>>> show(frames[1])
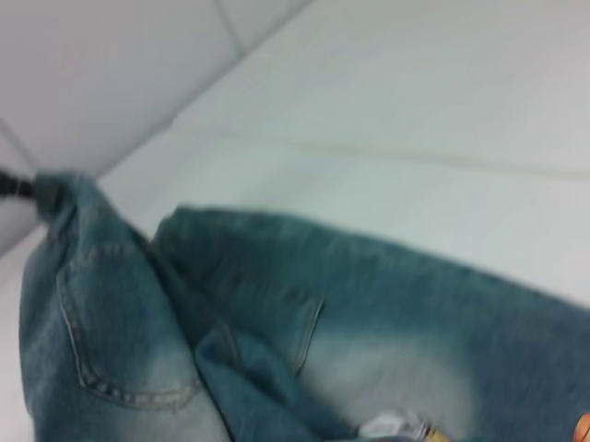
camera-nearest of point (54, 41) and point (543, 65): point (543, 65)
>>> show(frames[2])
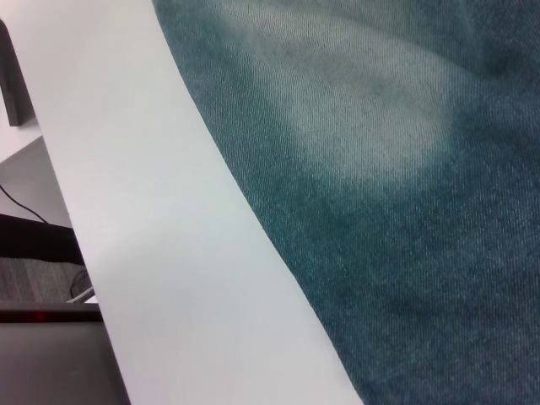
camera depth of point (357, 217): 224 millimetres
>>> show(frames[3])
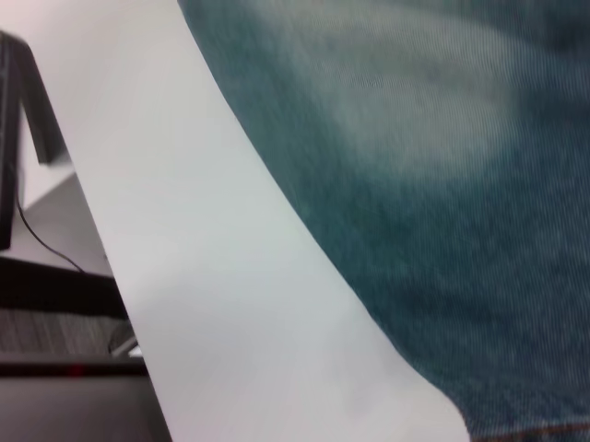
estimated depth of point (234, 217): 274 millimetres
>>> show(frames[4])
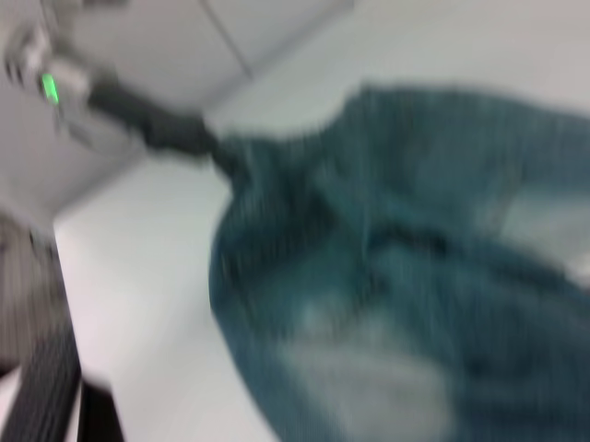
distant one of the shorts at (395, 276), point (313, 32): point (313, 32)
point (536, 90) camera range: 549 millimetres
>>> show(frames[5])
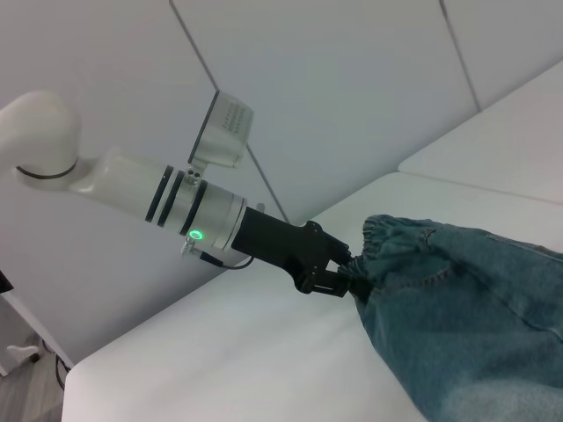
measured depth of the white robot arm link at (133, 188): 449 millimetres
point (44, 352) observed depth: 3230 millimetres
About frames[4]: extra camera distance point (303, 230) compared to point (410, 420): 183 millimetres
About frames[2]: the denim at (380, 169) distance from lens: 225 millimetres
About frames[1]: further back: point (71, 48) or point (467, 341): point (71, 48)
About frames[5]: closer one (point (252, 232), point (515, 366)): point (515, 366)
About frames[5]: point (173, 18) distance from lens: 737 millimetres
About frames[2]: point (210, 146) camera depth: 275 millimetres
